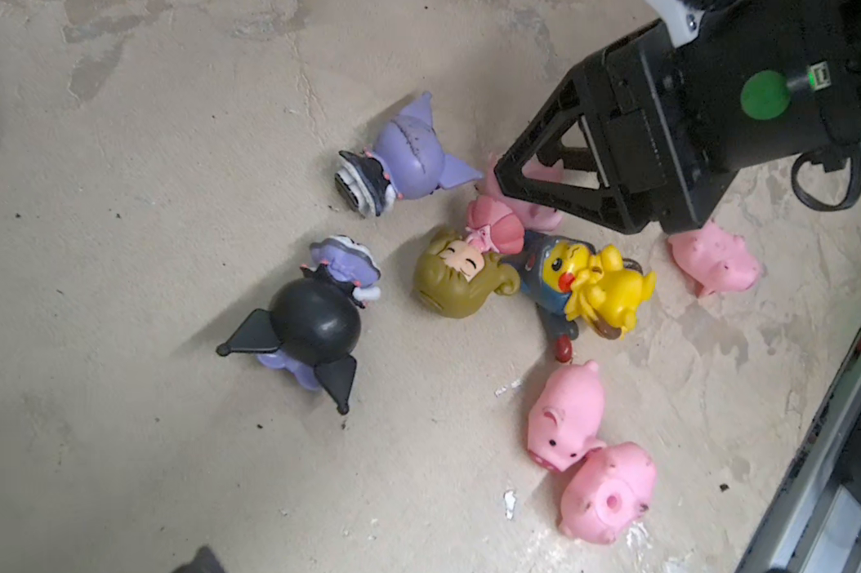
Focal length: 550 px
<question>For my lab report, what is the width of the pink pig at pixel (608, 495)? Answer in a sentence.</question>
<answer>It measures about 0.033 meters.</answer>
